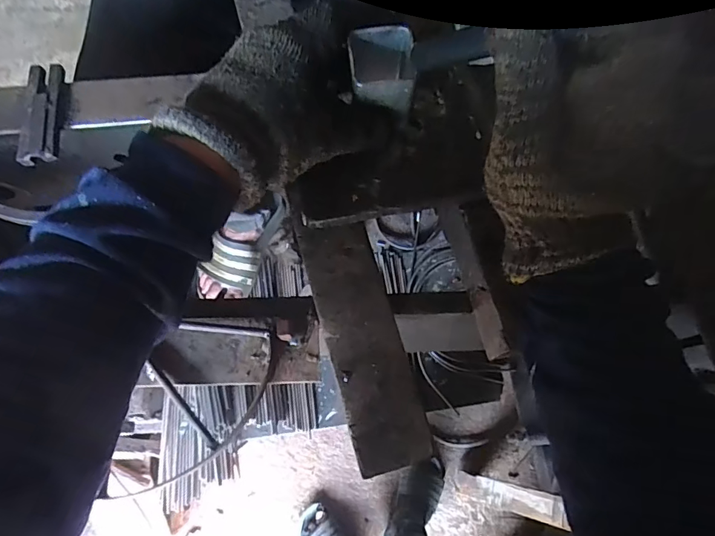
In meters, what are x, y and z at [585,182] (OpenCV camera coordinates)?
(0.109, -0.041, 0.218)

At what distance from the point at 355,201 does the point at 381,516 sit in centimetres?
106.4

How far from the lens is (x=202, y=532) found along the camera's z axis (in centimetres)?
114.9

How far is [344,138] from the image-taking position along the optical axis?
0.30 metres

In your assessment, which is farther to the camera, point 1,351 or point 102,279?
point 102,279

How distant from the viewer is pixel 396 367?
297 mm

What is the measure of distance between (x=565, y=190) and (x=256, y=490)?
1188 mm

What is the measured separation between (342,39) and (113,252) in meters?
0.19

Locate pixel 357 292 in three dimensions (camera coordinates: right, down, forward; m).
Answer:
(0.000, 0.017, 0.313)

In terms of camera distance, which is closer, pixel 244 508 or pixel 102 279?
pixel 102 279

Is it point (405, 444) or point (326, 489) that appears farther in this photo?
point (326, 489)

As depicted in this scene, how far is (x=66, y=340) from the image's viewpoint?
0.706 feet

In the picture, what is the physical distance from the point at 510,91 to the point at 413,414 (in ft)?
0.63

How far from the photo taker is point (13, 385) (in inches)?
7.81

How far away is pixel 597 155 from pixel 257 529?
1.23 metres

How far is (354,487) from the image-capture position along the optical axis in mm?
1179

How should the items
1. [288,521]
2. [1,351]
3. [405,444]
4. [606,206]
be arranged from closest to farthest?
[1,351] → [606,206] → [405,444] → [288,521]

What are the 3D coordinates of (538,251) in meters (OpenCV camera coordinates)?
(0.102, -0.009, 0.258)

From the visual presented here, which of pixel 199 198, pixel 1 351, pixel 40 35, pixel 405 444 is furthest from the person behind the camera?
pixel 40 35

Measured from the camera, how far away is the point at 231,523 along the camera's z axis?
45.64 inches

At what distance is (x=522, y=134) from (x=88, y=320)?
8.98 inches

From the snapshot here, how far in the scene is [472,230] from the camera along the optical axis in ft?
1.07

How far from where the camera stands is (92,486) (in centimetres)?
23.7
